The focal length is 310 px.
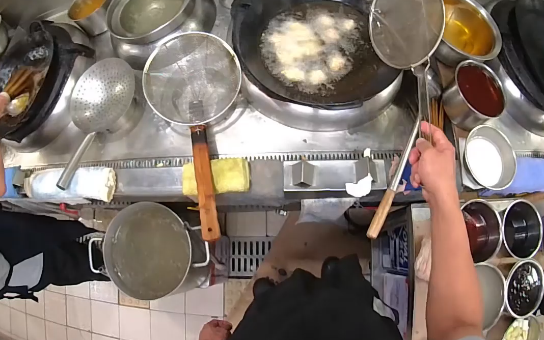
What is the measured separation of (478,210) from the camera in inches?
25.33

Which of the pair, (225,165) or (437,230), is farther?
(225,165)

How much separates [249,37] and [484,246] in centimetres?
81.9

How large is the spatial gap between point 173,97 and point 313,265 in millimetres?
949

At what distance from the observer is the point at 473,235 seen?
0.718 metres

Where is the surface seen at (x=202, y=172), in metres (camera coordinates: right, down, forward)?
(-0.165, 0.006, 0.731)

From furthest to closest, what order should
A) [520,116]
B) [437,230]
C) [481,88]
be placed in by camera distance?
[520,116], [481,88], [437,230]

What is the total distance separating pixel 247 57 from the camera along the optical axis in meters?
0.763

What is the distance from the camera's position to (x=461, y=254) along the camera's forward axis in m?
0.398

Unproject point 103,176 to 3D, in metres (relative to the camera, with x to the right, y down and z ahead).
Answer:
(-0.446, 0.015, 0.747)

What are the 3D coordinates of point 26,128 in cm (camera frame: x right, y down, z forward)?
(-84.0, -15.0, 83.0)

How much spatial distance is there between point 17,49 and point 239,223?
128.9 cm

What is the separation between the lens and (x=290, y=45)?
0.791m

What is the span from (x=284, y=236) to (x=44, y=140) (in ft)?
3.717

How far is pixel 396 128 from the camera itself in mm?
841

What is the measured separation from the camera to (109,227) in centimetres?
91.6

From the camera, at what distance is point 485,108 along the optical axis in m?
0.661

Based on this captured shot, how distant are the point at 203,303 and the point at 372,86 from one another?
1226 mm

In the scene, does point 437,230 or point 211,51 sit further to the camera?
point 211,51

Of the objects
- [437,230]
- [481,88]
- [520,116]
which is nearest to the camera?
[437,230]

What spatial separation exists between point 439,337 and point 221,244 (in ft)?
3.915

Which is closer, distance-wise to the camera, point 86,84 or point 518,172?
point 518,172

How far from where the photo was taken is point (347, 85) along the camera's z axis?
2.477 ft
